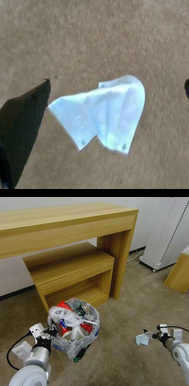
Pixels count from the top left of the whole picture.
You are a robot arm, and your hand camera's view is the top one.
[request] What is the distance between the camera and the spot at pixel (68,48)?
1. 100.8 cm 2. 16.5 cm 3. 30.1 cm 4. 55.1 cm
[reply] 3
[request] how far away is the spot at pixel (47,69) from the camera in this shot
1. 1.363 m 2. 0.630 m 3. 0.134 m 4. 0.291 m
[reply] 4
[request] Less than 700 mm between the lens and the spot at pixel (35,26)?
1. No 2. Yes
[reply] 2
